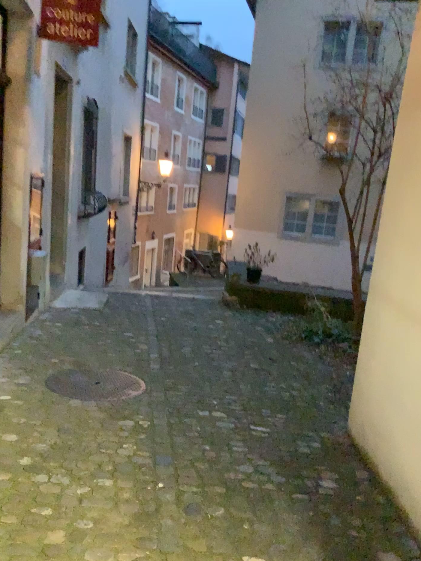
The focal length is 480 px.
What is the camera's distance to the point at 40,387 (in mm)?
3231

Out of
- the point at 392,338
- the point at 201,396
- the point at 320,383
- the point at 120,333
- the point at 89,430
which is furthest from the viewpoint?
the point at 120,333

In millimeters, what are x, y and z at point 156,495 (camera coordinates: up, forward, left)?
(-989, 2197, 247)

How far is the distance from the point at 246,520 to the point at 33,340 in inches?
109

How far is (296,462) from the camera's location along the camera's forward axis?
8.88 feet

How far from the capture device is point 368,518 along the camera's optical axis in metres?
2.24

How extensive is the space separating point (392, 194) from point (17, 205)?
337 centimetres

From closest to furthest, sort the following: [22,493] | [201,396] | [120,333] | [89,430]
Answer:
[22,493], [89,430], [201,396], [120,333]

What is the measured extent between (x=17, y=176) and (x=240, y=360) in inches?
106

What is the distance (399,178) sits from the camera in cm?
236

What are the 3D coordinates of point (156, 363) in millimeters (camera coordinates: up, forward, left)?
(-733, 4223, 476)

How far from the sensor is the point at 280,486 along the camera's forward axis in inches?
94.7

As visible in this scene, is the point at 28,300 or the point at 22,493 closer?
the point at 22,493

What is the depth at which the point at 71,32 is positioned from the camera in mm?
3706

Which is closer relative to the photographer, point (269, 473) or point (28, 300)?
point (269, 473)

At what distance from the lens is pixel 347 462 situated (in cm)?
278

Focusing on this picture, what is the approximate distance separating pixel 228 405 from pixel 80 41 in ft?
9.99

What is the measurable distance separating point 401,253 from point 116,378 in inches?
88.5

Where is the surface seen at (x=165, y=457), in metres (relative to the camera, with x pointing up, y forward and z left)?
(-0.95, 2.57, 0.24)

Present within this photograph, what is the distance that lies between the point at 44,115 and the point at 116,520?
13.4 ft

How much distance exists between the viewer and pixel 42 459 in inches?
93.6

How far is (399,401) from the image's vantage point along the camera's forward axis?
234 cm
